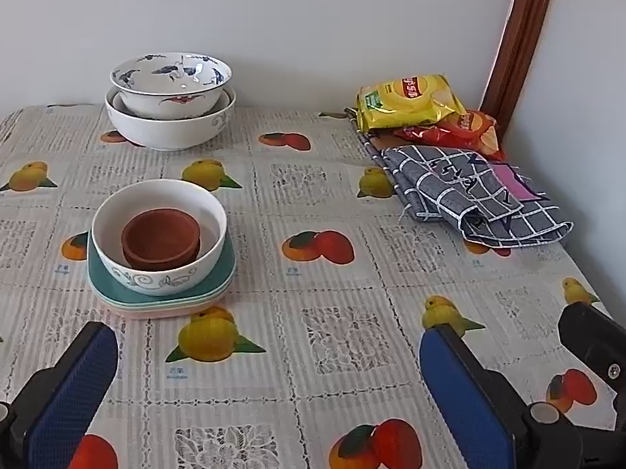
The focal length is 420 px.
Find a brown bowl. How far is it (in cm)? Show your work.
Pixel: (160, 240)
Endpoints: (120, 239), (200, 239)
Size in the image = 200 − 120 = 80 px
Real size ≈ 7.1 cm
Depth = focal length × real size ÷ size in the image = 420 × 7.1 ÷ 80 = 37.3 cm
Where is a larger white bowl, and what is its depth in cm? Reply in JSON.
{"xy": [169, 129], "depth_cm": 52.1}
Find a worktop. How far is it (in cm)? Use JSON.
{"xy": [248, 427], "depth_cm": 29.4}
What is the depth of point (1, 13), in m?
0.54
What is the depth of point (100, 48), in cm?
62.0
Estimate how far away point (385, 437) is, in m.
0.30
